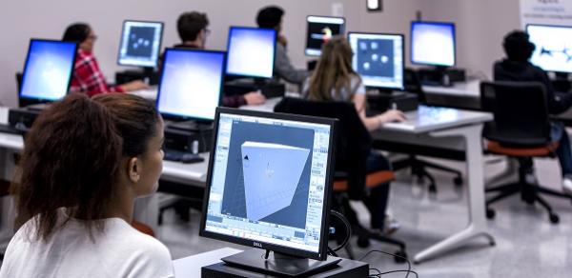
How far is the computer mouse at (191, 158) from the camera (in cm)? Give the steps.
Endpoints: (181, 158), (204, 159)
Physical size ≈ 10.5 cm
Size in the image = √((204 - 181)² + (159 - 158)²) = 23 px
Focal length ≈ 880 px
Distance = focal length × physical size / size in the image = 880 × 10.5 / 23 = 401.7 cm
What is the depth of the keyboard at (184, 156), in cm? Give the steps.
Endpoints: (164, 153), (204, 160)
Physical size ≈ 18.6 cm
Size in the image = √((204 - 164)² + (160 - 153)²) = 41 px
Distance = focal length × physical size / size in the image = 880 × 18.6 / 41 = 399.2 cm
